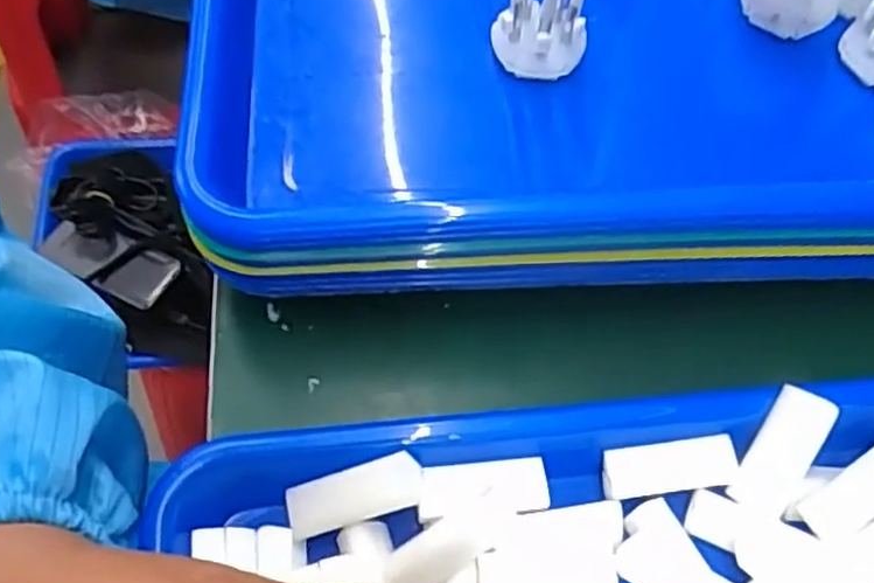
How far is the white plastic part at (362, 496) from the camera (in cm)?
26.9
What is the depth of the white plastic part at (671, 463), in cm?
28.3
